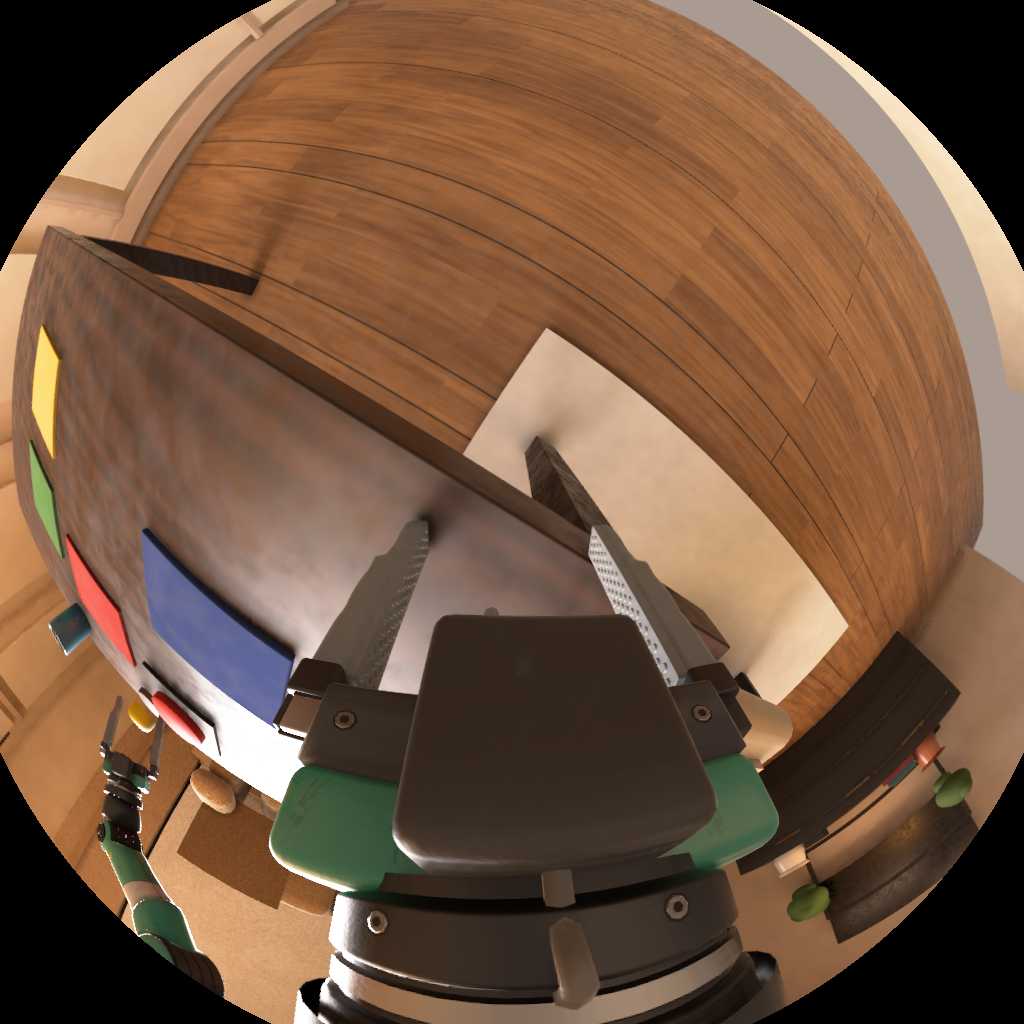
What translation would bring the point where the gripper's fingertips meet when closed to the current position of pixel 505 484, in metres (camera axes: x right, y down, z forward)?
(-0.003, -0.029, 0.032)

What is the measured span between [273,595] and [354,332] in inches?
35.32

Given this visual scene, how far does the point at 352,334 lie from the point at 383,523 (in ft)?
3.006

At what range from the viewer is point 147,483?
0.515 ft

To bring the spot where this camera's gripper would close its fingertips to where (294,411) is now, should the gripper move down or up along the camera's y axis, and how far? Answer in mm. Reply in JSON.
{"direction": "up", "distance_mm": 65}

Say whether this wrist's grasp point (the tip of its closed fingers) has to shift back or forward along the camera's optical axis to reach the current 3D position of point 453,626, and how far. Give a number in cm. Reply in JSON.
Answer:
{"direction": "back", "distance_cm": 12.2}

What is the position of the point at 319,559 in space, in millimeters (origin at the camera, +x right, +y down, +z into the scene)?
(-110, 27, 173)

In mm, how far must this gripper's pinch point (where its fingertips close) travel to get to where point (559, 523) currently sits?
41

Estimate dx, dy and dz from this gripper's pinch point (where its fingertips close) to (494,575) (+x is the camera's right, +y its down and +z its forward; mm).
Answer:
(-8, 20, 6)

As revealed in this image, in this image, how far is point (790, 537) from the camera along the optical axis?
3.335 feet

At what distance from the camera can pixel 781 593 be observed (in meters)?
1.086

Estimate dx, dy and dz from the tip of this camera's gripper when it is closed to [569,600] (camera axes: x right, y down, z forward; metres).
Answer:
(0.032, 0.035, 0.011)

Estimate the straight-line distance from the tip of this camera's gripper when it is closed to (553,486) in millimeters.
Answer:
287

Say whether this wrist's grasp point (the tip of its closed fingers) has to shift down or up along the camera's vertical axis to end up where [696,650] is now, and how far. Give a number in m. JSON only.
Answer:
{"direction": "down", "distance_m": 0.026}

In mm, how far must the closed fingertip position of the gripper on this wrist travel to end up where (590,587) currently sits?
52

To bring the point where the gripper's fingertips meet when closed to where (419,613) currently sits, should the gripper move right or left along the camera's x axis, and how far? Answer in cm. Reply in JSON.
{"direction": "left", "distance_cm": 5.2}

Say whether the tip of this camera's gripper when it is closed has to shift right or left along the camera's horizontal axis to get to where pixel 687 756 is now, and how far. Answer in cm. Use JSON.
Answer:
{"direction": "right", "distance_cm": 1.9}

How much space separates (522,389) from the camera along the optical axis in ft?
2.820

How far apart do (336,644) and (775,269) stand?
4.622 feet

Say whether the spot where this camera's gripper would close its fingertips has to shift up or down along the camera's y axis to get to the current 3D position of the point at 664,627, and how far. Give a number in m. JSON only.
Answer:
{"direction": "down", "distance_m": 0.022}
